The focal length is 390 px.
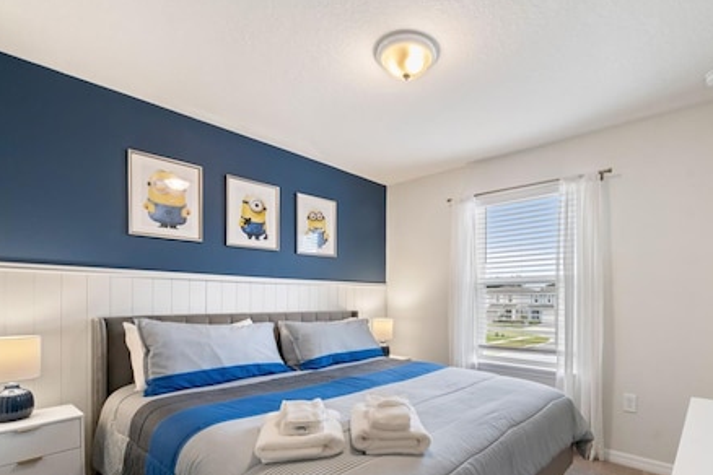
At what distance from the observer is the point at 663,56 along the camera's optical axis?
2.01 metres

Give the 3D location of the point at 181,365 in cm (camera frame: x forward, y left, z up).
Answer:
(238, 99, -75)

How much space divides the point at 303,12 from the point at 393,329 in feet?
10.3

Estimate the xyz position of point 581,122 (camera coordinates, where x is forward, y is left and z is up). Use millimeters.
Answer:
(2805, -1692, 846)

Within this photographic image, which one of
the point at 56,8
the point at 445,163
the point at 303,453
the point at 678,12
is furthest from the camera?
the point at 445,163

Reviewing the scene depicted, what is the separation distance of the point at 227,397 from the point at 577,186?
2.85 meters

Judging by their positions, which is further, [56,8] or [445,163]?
[445,163]

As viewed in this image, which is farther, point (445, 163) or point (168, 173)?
point (445, 163)

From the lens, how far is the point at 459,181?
12.8 feet

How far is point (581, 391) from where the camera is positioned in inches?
106

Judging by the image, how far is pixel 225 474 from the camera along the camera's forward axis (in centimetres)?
135

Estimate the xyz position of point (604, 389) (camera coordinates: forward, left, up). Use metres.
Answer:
(2.64, -1.88, -1.15)

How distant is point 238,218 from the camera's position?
3356mm

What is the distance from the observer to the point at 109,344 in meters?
2.55

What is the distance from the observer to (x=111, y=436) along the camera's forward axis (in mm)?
2201

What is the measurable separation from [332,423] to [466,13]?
74.2 inches

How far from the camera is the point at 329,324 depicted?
3.26 meters

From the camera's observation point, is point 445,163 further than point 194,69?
Yes

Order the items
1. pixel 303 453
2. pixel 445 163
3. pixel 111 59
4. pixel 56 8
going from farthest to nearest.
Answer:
pixel 445 163 > pixel 111 59 > pixel 56 8 > pixel 303 453

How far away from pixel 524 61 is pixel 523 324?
6.97 feet

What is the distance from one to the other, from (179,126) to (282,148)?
0.85 metres

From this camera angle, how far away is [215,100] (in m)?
2.89

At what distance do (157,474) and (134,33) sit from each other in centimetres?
209
